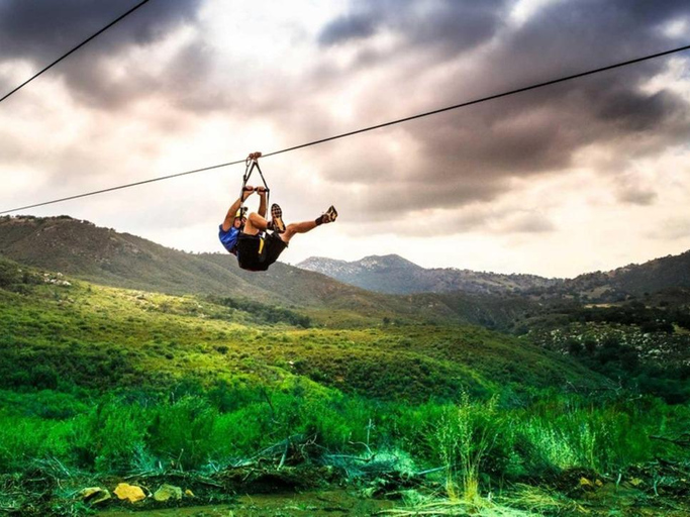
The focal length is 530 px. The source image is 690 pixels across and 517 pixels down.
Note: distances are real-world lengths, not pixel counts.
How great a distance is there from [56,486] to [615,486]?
7.27 metres

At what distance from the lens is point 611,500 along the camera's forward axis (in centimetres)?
662

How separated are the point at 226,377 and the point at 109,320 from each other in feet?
96.4

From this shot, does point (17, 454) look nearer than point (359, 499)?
No

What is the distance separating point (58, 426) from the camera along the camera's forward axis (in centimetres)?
1324

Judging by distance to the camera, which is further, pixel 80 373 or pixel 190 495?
pixel 80 373

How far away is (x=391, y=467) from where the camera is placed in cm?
768

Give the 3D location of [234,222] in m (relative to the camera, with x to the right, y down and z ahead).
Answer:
(-1.77, -0.58, 8.64)

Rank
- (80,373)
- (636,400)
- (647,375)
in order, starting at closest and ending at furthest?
1. (636,400)
2. (80,373)
3. (647,375)

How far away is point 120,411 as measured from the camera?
10.5 metres

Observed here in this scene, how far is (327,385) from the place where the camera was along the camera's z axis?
54.5 m

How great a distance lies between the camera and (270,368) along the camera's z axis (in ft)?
172

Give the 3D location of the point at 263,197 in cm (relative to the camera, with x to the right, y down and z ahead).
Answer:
(-138, -103, 906)

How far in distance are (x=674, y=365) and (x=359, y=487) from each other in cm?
7429

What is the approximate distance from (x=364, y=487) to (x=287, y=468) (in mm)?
1057

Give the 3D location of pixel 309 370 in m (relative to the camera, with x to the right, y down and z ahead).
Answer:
(-3.78, 11.96, 57.33)

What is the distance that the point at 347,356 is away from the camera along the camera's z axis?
60504 mm

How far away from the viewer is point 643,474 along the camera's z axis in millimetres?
8036

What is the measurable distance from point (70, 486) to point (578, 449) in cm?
729

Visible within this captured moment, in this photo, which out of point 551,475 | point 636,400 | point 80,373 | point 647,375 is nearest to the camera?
point 551,475

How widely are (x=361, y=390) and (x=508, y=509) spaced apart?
48.5 meters

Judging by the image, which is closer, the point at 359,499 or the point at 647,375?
the point at 359,499

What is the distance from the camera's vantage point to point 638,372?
6443 cm
